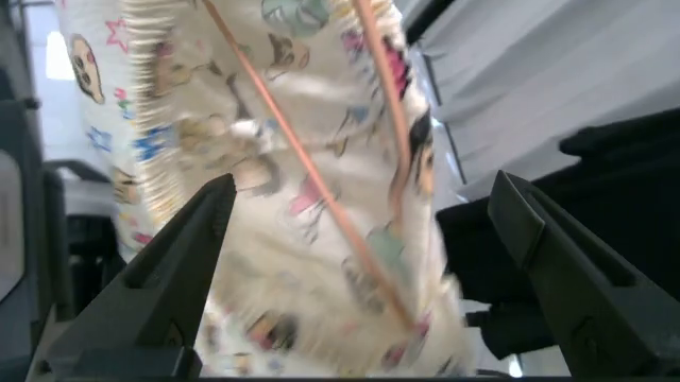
range the surface at (x=21, y=235) to the surface at (x=591, y=118): 1434mm
foreground pick, the surface at (x=73, y=136) vs the surface at (x=591, y=118): the surface at (x=73, y=136)
the surface at (x=537, y=71) to the surface at (x=662, y=202) dist: 1019mm
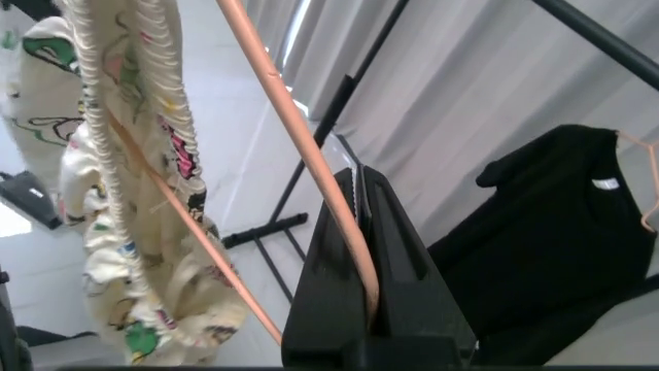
range the surface at (x=221, y=177) to the surface at (x=216, y=67): 824mm
foreground pick, the surface at (x=263, y=125) vs the surface at (x=221, y=177): the surface at (x=221, y=177)
the surface at (x=308, y=197) to the surface at (x=263, y=125) dist: 494mm
